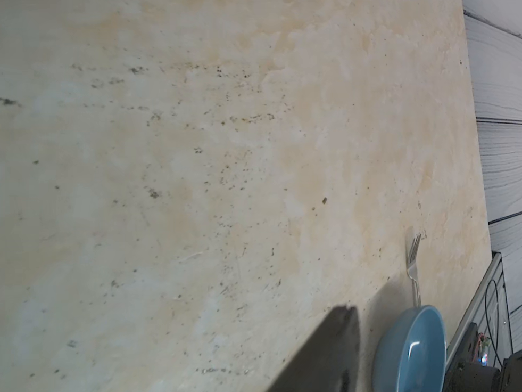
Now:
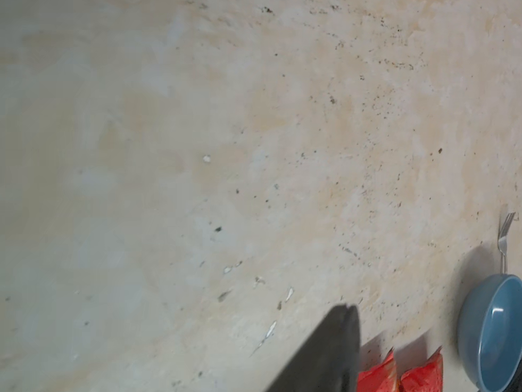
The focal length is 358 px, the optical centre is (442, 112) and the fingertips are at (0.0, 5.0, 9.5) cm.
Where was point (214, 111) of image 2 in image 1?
out of view
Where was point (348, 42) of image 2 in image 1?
[167, 111]
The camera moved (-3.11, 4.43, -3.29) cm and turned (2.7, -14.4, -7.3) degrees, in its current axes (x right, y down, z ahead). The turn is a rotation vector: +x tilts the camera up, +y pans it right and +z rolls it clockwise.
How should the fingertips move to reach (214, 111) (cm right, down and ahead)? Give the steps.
In image 1: out of view, so can't triangulate
Depth by eye ≈ 20.8 cm
Right of the camera = (x - centre x) * depth / focal length = (214 - 442) * 20.8 / 358 = -13.2 cm
Down from the camera = (y - centre y) * depth / focal length = (111 - 112) * 20.8 / 358 = -0.1 cm
Offset = (right, down, depth) - fingertips = (-13.2, -0.1, 20.8) - (0.0, 5.0, 9.5) = (-13.2, -5.1, 11.3) cm
Between the fingers? no
